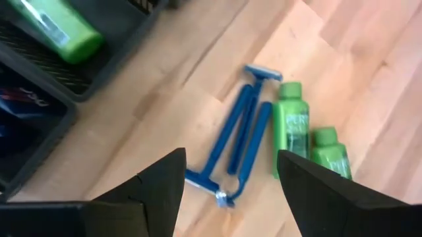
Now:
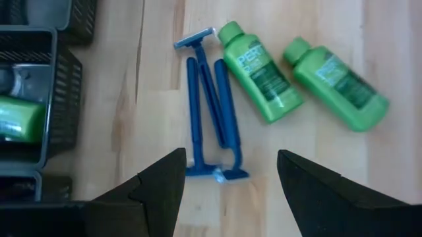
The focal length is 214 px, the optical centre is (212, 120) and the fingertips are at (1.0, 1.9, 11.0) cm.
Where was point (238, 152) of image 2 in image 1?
[242, 186]
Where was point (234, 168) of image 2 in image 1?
[230, 197]
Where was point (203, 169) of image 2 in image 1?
[205, 181]
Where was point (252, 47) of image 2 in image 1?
[302, 114]
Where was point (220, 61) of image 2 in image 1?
[269, 104]
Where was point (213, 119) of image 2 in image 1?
[235, 146]
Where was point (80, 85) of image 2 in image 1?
[140, 38]
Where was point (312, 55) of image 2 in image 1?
[334, 148]
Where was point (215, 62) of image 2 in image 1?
[264, 102]
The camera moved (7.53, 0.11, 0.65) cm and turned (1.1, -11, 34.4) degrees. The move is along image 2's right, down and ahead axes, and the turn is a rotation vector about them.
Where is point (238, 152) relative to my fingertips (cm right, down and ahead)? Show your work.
Match in image 1: (242, 186)
Lens distortion: small
With the camera's turn undone = (242, 186) rotated by (-1.1, 11, -34.4) degrees = (320, 152)
Disparity in x = 320 - 238 = 82 px
Pixels from centre = 320 - 212 = 108 px
Depth = (focal length × move right - pixels from centre × move ahead) / disparity = (214 × 7.53 - 108 × 0.65) / 82 = (1611.42 - 70.2) / 82 = 1541.22 / 82 = 18.8 cm
Right of the camera = (x - centre x) × depth / focal length = (238 - 212) × 18.8 / 214 = 2.3 cm
Down from the camera = (y - centre y) × depth / focal length = (152 - 120) × 18.8 / 214 = 2.8 cm
Offset = (right, down, depth) - fingertips = (2.3, 2.8, 18.8) - (1.0, 1.9, 11.0) = (1.3, 0.9, 7.8) cm
Between the fingers? no
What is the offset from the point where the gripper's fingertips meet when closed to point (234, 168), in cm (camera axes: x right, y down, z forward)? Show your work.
Match in image 1: (230, 197)
Lens distortion: small
With the camera's turn undone = (230, 197) rotated by (-1.1, 11, -34.4) degrees = (315, 168)
Disparity in x = 315 - 234 = 81 px
Pixels from centre = 315 - 212 = 103 px
Depth = (focal length × move right - pixels from centre × move ahead) / disparity = (214 × 7.53 - 103 × 0.65) / 81 = (1611.42 - 66.95) / 81 = 1544.47 / 81 = 19.1 cm
Right of the camera = (x - centre x) × depth / focal length = (234 - 212) × 19.1 / 214 = 2.0 cm
Down from the camera = (y - centre y) × depth / focal length = (168 - 120) × 19.1 / 214 = 4.3 cm
Offset = (right, down, depth) - fingertips = (2.0, 4.3, 19.1) - (1.0, 1.9, 11.0) = (1.0, 2.4, 8.1) cm
Between the fingers? no
